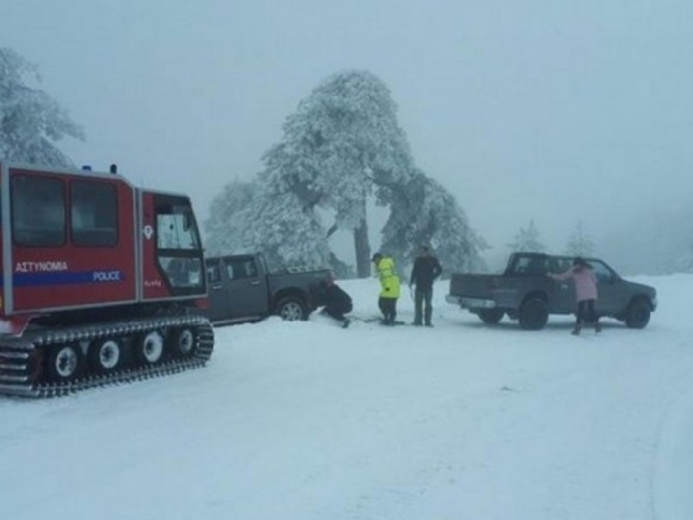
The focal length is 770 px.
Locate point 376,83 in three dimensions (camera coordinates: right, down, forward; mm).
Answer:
(1475, -8671, 37831)

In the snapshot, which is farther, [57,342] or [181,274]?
[181,274]

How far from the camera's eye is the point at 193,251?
44.2 ft

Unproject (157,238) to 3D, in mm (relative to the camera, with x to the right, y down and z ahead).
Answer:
(-3118, -355, 12678)

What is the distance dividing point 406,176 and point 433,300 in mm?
13180

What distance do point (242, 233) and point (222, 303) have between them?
19380 mm

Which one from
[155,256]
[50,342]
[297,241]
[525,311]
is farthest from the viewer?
[297,241]

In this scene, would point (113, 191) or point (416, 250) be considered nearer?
point (113, 191)

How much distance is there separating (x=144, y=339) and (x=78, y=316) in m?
1.10

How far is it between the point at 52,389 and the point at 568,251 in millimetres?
52478

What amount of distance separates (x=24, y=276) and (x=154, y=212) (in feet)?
9.07

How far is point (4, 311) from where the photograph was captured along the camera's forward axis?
32.7 ft

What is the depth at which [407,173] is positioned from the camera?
123 feet

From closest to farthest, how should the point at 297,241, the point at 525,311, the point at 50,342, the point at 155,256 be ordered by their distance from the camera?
1. the point at 50,342
2. the point at 155,256
3. the point at 525,311
4. the point at 297,241

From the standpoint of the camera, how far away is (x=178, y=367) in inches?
489

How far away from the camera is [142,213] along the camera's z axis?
1225cm

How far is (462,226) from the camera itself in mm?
38065

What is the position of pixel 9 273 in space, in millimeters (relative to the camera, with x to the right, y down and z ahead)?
(-4406, 179, 10007)

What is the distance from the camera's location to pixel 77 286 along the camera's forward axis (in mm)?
11068

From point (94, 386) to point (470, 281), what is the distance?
11.1 metres

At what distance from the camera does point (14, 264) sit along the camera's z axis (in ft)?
33.1

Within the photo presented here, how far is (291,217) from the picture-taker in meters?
34.3
